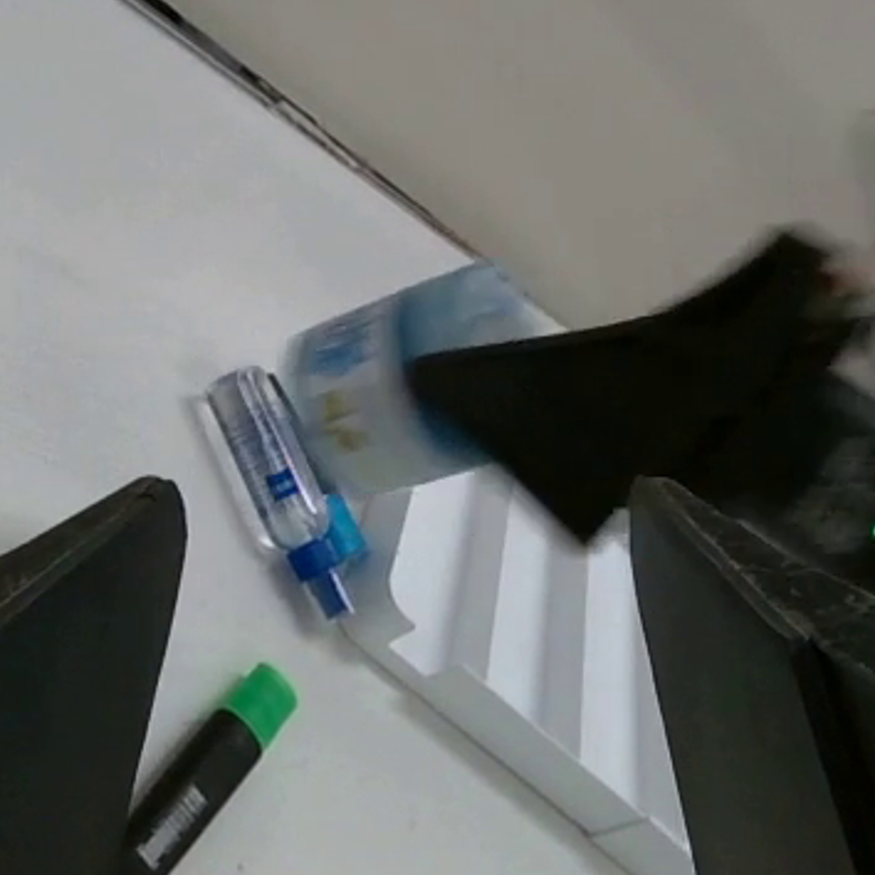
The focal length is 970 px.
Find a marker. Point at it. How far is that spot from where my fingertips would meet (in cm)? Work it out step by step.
Where the fingertips would meet: pixel (403, 495), depth ≈ 14.9 cm
Marker: pixel (245, 722), depth ≈ 38.9 cm
Ahead = object depth - fingertip depth = 38.9 - 14.9 = 24.0 cm
Right of the fingertips ≈ -7.3 cm
Down from the fingertips ≈ 11.8 cm
Total distance = sqrt(ahead^2 + right^2 + down^2) = sqrt(24.0^2 + (-7.3)^2 + 11.8^2) = 27.7 cm
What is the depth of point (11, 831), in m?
0.09
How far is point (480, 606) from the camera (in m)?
0.56
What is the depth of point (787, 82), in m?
0.76
